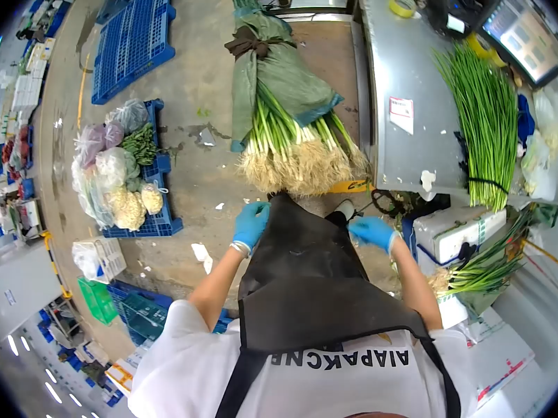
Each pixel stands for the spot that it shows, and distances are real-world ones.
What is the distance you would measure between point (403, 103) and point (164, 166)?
152.4cm

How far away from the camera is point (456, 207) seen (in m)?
0.807

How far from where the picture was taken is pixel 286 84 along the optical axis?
1.763ft

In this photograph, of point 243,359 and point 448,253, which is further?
point 448,253

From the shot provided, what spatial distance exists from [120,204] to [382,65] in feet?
5.574

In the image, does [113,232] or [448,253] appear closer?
[448,253]

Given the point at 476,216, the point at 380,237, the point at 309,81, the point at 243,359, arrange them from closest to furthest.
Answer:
the point at 243,359, the point at 380,237, the point at 309,81, the point at 476,216

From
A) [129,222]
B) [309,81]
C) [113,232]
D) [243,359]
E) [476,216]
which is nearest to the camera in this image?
[243,359]

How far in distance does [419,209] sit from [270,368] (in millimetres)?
1403

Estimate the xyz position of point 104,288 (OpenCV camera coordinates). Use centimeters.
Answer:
(-201.4, 92.2, 172.2)

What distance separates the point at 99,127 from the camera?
1.074 meters

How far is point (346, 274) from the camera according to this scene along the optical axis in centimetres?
50.7

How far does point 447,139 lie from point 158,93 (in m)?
1.860

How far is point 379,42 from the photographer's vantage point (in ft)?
1.366

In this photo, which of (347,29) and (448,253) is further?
(448,253)

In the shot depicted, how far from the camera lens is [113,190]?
1.145 meters

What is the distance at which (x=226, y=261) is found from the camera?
0.442 metres

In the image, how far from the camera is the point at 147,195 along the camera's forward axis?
1.307 meters

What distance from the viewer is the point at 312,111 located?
0.563m

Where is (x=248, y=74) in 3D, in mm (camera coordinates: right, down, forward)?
(-90, -387, 526)

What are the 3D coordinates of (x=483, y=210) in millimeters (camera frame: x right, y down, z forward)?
(935, 8, 641)

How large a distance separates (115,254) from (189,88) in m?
1.811

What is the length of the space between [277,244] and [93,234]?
268.7 centimetres
